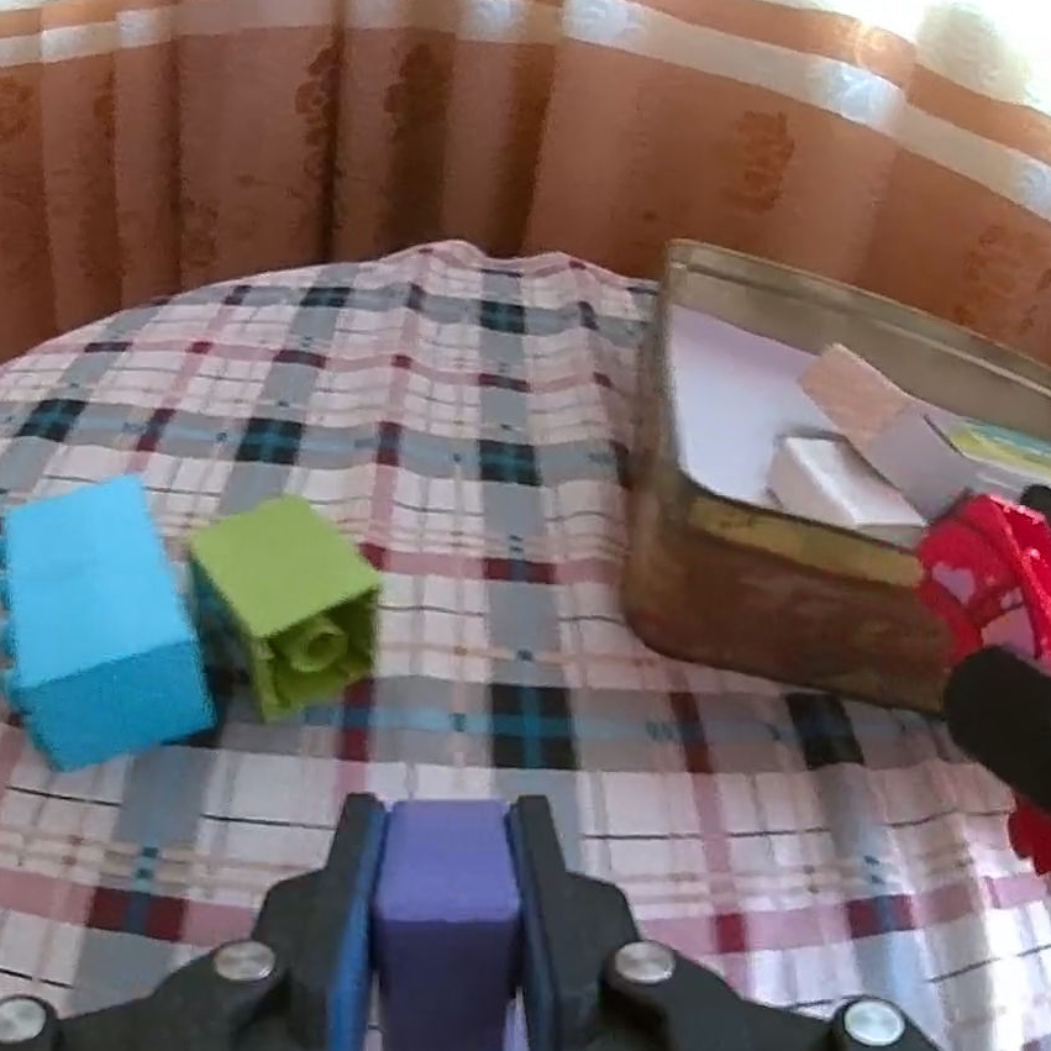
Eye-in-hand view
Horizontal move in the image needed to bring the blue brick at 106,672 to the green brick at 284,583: right.
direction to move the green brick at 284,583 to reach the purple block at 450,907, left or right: right
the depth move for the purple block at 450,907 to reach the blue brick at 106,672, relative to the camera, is farther
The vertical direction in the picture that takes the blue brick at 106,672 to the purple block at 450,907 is down.
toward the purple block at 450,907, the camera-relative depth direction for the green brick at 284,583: closer
